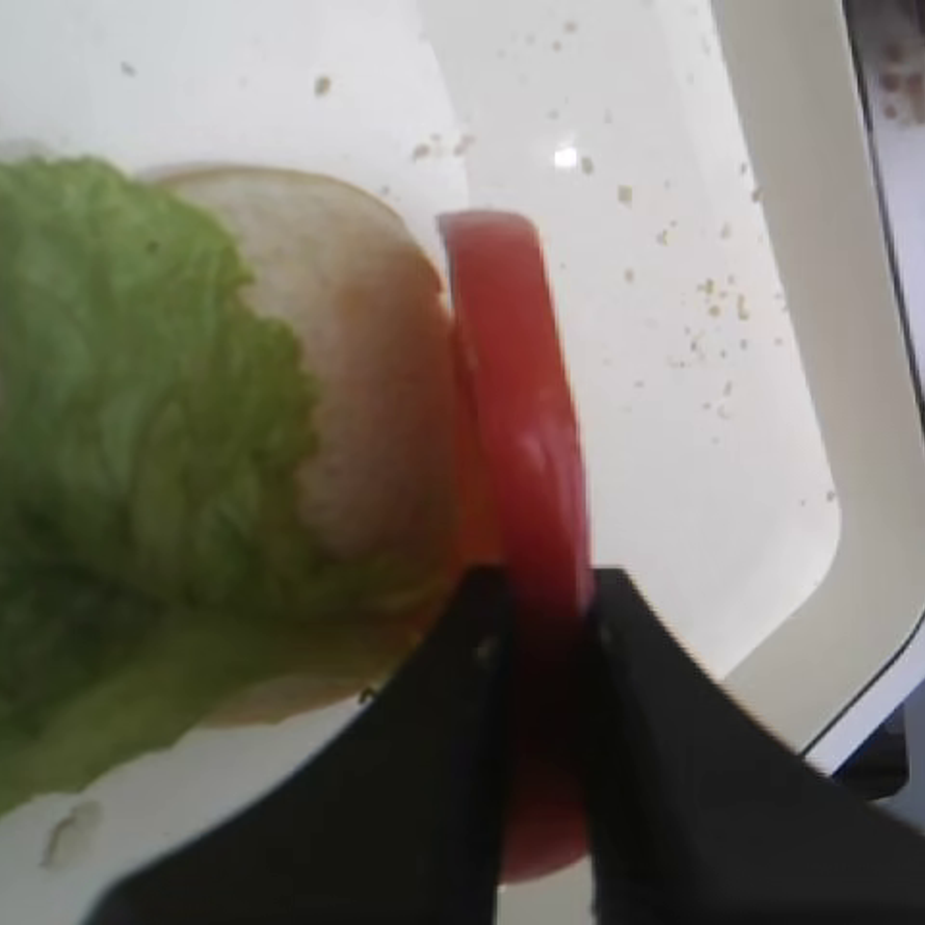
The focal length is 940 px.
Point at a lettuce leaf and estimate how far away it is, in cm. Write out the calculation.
Position in the image: (126, 569)
Edges: (158, 187), (158, 748)
Size in the image = 748 − 187 = 561 px
Actual size ≈ 7.5 cm
Distance from the camera = focal length × actual size ÷ size in the image = 940 × 7.5 ÷ 561 = 12.6 cm
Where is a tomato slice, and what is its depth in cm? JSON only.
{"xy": [515, 380], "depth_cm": 10.8}
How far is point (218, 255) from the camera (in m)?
0.124
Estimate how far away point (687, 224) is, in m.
0.194
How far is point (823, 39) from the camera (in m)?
0.176
